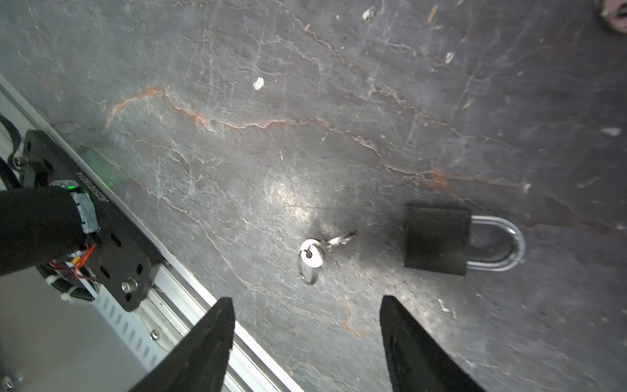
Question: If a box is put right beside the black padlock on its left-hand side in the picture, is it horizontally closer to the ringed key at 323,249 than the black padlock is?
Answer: Yes

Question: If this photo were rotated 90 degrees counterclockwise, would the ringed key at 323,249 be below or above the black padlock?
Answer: Below

